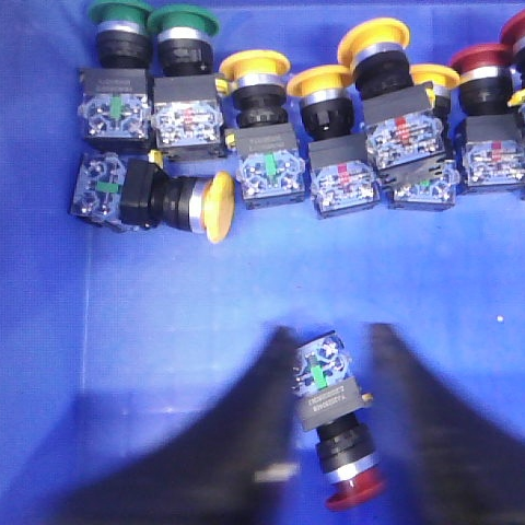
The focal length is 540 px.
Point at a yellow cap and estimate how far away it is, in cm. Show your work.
Position in the image: (374, 32)
Edges: (338, 51), (407, 26)
Span in the image = √((407 - 338)² + (51 - 26)²) = 73 px
Real span ≈ 3.7 cm
Distance = focal length × real span / span in the image = 540 × 3.7 / 73 = 27.4 cm
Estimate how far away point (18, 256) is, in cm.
22.8
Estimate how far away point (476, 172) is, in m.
0.288
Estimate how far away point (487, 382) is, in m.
0.294
